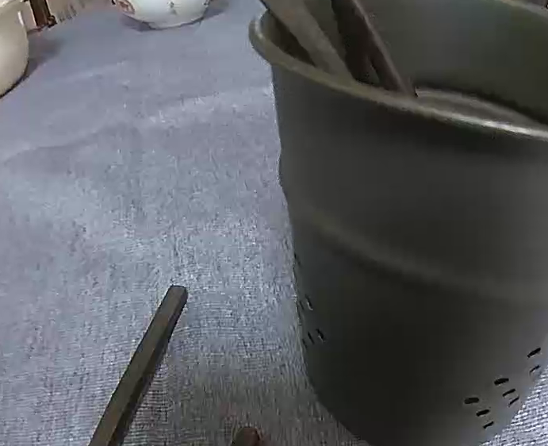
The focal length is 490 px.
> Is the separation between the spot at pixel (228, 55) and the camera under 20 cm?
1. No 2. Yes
1.
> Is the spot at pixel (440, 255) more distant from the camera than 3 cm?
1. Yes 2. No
1.
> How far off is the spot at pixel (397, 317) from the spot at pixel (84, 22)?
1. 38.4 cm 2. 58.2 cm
2.
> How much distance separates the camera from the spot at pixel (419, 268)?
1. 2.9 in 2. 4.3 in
1.
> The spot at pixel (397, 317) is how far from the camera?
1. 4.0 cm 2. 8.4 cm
2.
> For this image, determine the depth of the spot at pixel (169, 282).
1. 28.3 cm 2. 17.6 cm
2.
